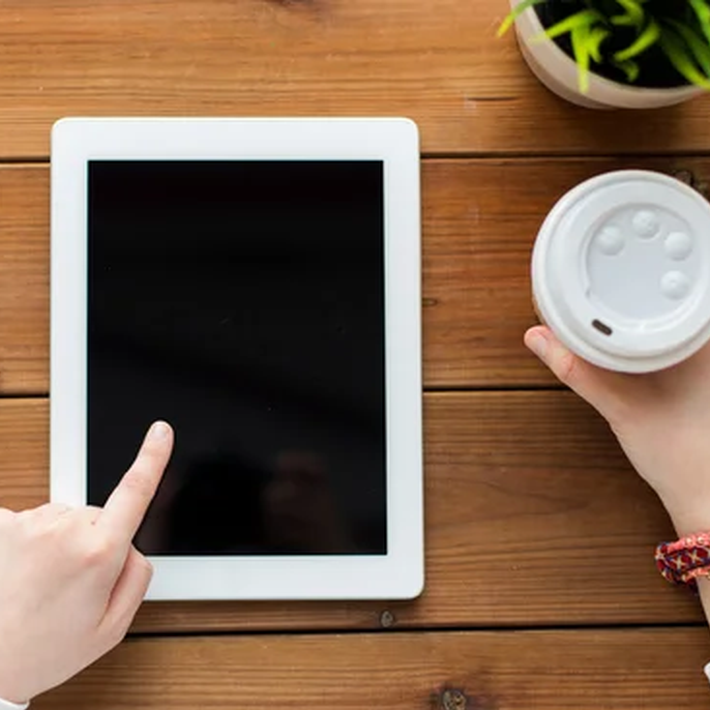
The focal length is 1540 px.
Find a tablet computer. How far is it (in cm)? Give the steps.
Location: (244, 347)
Endpoints: (194, 118), (302, 598)
Size in the image = sqrt((302 - 194)^2 + (598 - 118)^2) = 492 px
True size: about 24.0 cm
Depth = focal length * true size / size in the image = 1540 * 24.0 / 492 = 75.1 cm
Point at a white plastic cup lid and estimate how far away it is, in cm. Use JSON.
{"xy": [633, 271], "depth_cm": 69.0}
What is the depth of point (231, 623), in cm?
76.1
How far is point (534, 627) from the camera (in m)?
0.765
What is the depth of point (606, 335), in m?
0.685
